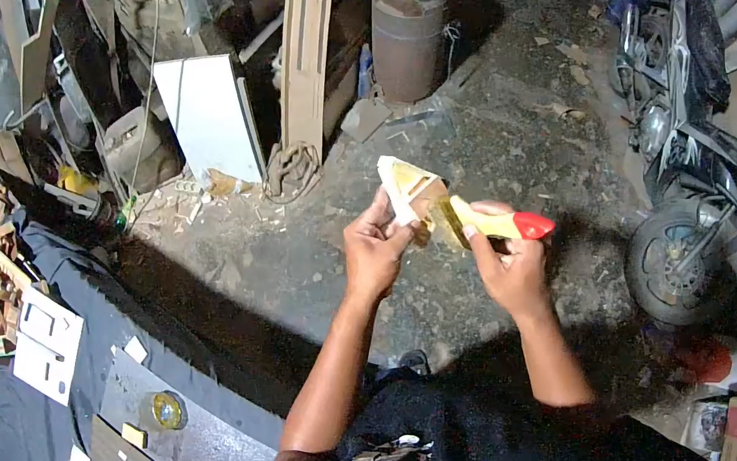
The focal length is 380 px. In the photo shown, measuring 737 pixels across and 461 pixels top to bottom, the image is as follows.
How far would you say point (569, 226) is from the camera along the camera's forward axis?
5.077 feet

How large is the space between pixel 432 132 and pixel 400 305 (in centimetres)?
80.7

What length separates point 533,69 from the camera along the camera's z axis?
70.87 inches

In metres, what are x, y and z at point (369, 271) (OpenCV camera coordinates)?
(0.000, 0.048, 0.447)

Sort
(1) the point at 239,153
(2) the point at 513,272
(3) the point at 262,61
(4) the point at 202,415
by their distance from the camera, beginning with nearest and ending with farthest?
(2) the point at 513,272
(4) the point at 202,415
(3) the point at 262,61
(1) the point at 239,153

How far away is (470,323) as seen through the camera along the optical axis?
139.2 centimetres

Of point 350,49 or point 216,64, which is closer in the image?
point 216,64

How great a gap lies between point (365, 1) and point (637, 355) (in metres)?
2.041

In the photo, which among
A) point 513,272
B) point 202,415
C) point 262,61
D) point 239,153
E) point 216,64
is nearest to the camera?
point 513,272

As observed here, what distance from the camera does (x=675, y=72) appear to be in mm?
1143

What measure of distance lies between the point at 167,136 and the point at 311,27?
31.47 inches

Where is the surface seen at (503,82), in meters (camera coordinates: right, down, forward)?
(0.695, -0.781, 1.808)

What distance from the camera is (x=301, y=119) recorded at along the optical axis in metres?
1.552

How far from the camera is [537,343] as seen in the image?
14.84 inches

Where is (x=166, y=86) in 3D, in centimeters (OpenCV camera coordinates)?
(-81.3, -52.2, 125.8)

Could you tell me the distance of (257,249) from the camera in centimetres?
160.5

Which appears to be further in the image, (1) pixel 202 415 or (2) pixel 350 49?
(2) pixel 350 49

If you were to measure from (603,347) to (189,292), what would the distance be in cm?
174.9

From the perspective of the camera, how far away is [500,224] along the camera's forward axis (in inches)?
14.47

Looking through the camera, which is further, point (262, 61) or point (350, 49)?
point (350, 49)

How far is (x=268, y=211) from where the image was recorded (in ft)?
5.439

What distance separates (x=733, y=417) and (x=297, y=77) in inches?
84.22

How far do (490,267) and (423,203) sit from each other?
4.90 inches
